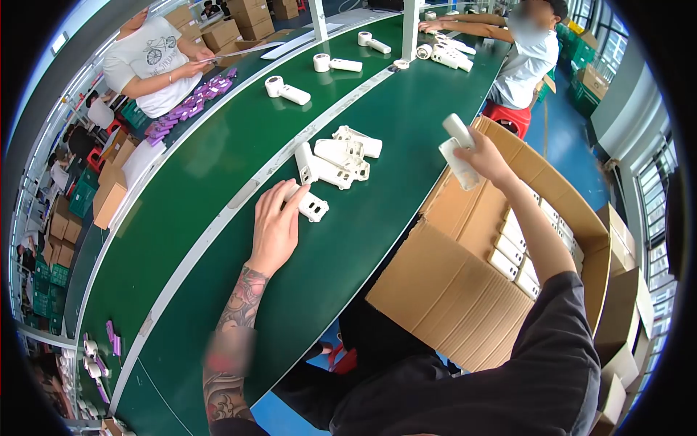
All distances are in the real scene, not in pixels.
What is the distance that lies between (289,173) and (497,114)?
1.288 m

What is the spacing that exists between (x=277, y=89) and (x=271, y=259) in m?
0.522

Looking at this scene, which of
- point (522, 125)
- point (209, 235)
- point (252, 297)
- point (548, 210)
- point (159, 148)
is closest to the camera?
point (252, 297)

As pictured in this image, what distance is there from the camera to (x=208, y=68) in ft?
7.716

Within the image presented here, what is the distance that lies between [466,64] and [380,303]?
0.875m

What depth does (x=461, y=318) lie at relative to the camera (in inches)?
14.65

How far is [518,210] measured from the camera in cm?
30.1

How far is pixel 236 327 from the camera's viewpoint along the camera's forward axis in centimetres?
29.4

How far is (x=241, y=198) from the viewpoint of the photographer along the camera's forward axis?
461mm

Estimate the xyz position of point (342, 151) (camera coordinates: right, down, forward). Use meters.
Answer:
(0.001, -0.152, 0.455)

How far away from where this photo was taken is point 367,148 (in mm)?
452

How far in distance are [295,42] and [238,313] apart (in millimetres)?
1064

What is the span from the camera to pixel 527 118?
88.9 cm

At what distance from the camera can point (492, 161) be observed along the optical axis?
12.48 inches

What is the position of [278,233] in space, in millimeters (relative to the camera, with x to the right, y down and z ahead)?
(-104, 18, 356)

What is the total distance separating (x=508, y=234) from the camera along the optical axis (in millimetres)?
489

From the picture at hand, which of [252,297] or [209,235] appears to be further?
[209,235]

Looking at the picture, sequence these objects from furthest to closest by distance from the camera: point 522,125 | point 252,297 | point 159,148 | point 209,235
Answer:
point 522,125 > point 159,148 > point 209,235 > point 252,297

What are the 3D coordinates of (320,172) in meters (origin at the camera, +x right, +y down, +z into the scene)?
(-0.043, -0.100, 0.433)

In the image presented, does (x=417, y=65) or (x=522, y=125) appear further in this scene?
(x=522, y=125)

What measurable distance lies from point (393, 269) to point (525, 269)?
15.65 inches

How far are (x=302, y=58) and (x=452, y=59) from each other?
2.202 ft
